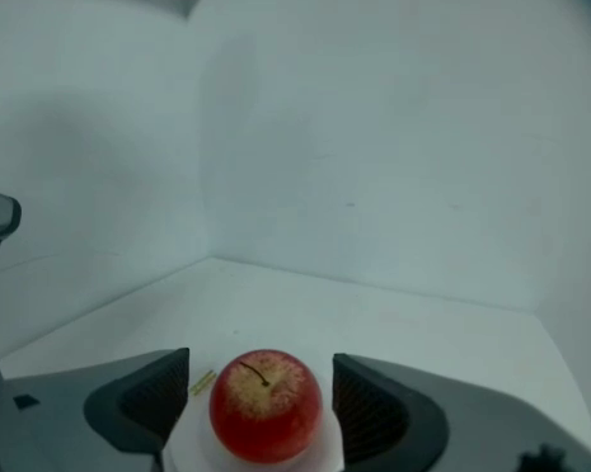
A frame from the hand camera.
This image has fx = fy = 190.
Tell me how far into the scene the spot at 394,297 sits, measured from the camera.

approx. 32.6 cm

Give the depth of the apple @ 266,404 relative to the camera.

approx. 9.9 cm

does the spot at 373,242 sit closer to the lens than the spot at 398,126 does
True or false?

false

